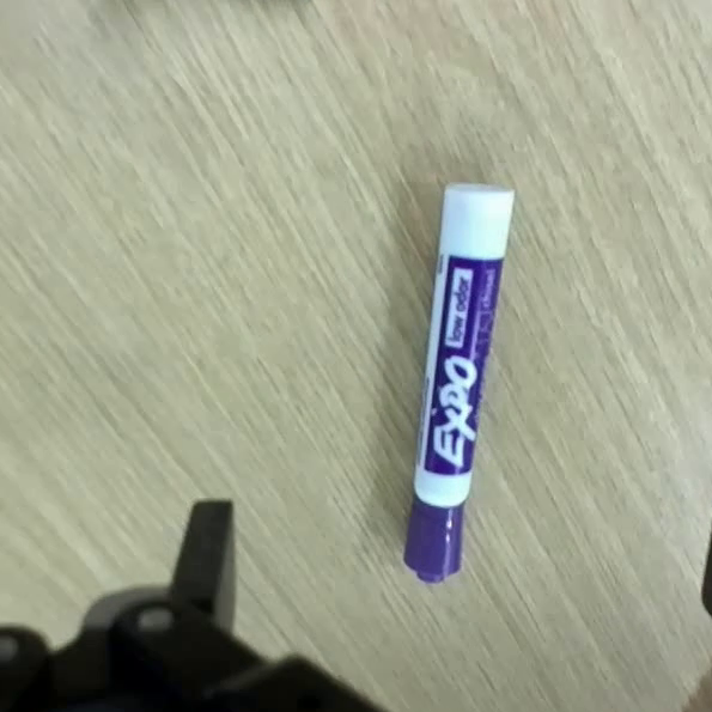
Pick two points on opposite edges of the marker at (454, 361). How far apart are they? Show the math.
Physical span ≈ 12.4 cm
Opposite edges: (424, 580), (480, 184)
Span in pixels = √((480 − 424)² + (580 − 184)²) = 400 px
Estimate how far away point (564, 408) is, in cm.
28.1
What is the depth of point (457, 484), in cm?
27.0
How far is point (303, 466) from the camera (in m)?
0.281
